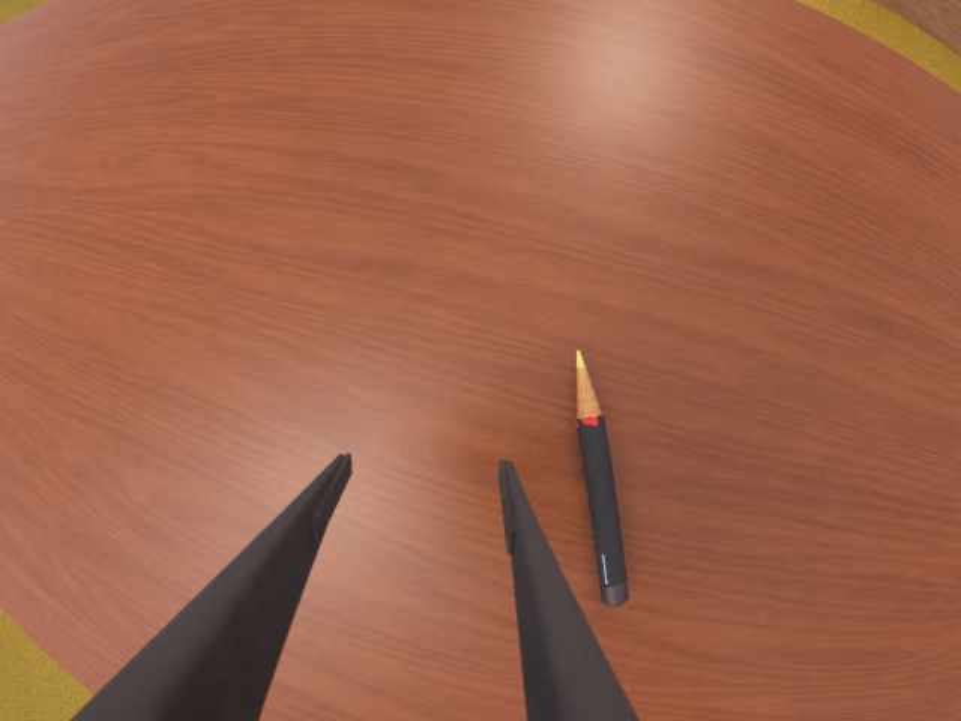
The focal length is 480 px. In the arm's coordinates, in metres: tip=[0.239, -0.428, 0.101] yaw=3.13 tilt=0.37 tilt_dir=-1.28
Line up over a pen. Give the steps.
Pen: pixel (601, 491)
Spot straight below the gripper: (453, 450)
Error right in the image ≈ 0.052 m
Error up in the image ≈ -0.013 m
Image right, in the arm's axes = (cos(yaw), sin(yaw)) = (cos(3.13), sin(3.13)) = (-1.000, 0.012)
Image up, in the arm's axes = (-sin(yaw), cos(yaw)) = (-0.012, -1.000)
Move = error right · image right + error up · image up = 0.052 · (-1.000, 0.012) + (-0.013) · (-0.012, -1.000) = (-0.052, 0.014) m
Goal = tip + move = (0.239, -0.428) + (-0.052, 0.014) = (0.187, -0.414) m
Length of the move = √((-0.052)² + 0.014²) = 0.054 m
Lined up before moving (within 0.02 m)? 0.054 ≥ 0.02, so no
